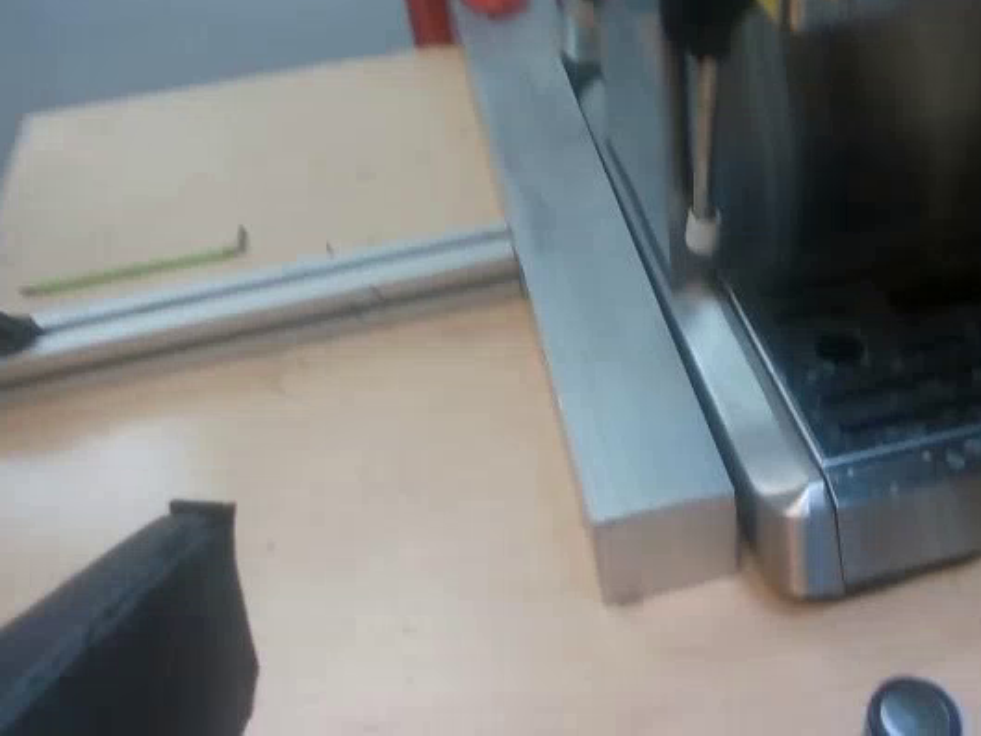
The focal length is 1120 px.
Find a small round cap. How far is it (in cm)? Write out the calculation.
Location: (913, 709)
Opposite edges: (866, 706), (957, 706)
Apparent size = 957 - 866 = 91 px
Actual size: about 2.4 cm
Depth = focal length * actual size / apparent size = 1120 * 2.4 / 91 = 29.5 cm
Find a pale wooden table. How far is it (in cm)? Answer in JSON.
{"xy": [371, 456], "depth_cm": 47.8}
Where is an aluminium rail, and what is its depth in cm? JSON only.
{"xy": [594, 384], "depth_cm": 42.9}
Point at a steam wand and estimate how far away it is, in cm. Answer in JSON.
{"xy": [705, 143], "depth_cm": 41.4}
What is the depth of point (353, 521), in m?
0.452
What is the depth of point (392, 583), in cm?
42.8
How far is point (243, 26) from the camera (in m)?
0.797
